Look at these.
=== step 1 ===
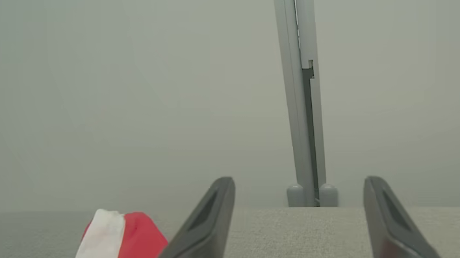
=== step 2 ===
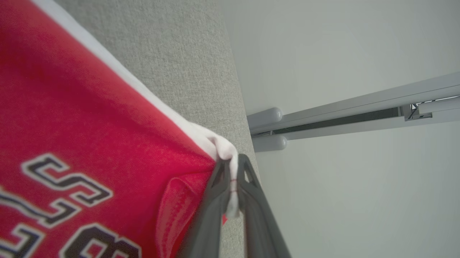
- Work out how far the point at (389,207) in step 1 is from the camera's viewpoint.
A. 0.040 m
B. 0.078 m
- B.
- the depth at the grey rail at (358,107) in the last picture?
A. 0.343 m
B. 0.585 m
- A.
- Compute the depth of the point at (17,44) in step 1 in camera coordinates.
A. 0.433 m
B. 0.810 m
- B.
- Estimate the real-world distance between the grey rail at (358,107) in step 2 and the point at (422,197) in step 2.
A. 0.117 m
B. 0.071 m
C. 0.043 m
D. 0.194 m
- D.
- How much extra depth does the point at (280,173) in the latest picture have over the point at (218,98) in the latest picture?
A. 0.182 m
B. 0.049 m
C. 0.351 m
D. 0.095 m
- C.
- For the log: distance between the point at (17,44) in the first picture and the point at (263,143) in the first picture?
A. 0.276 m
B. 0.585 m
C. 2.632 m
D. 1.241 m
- B.
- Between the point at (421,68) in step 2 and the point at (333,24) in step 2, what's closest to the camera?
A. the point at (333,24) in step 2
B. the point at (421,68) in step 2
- B.
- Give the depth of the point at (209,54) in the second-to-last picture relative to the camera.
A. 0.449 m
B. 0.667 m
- B.
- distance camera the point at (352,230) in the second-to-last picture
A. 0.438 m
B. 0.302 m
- B.
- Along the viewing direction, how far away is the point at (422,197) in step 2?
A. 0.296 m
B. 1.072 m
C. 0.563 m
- A.
